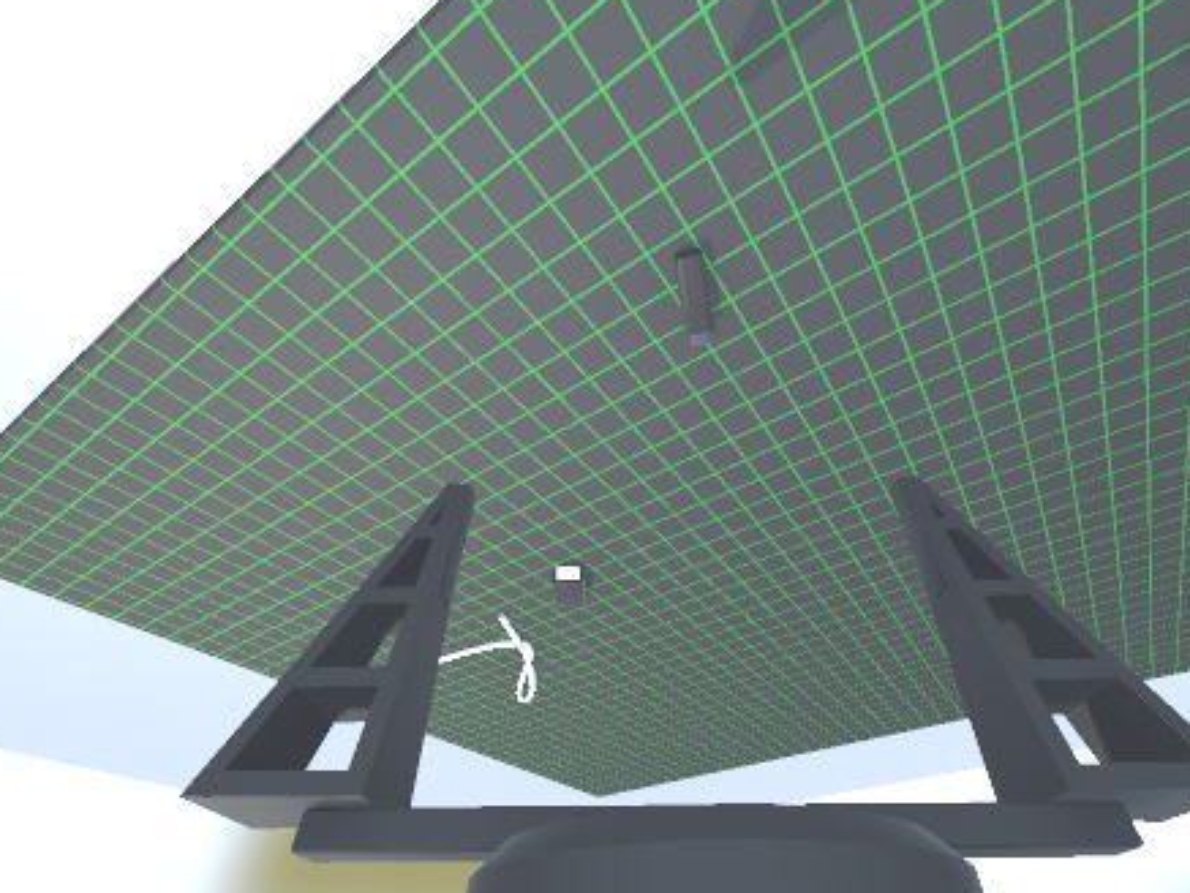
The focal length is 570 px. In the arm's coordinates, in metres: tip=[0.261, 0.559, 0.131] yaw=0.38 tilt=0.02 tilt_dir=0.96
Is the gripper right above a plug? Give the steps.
Plug: at (695, 295)
Where the gripper would land: (658, 276)
Gap right in the picture ≈ 0.013 m
Gap up in the picture ≈ -0.004 m
Picture right, in the arm's axes = (cos(yaw), sin(yaw)) = (cos(0.38), sin(0.38)) = (0.929, 0.371)
Picture up, in the arm's axes = (-sin(yaw), cos(yaw)) = (-0.371, 0.929)
Move = gap right * picture right + gap up * picture up = 0.013 * (0.929, 0.371) + (-0.004) * (-0.371, 0.929) = (0.014, 0.001) m
Goal = tip + move = (0.261, 0.559) + (0.014, 0.001) = (0.275, 0.560) m
Distance to move = sqrt(0.014^2 + 0.001^2) = 0.014 m
Lined up (within 0.02 m)? 0.014 < 0.02, so yes
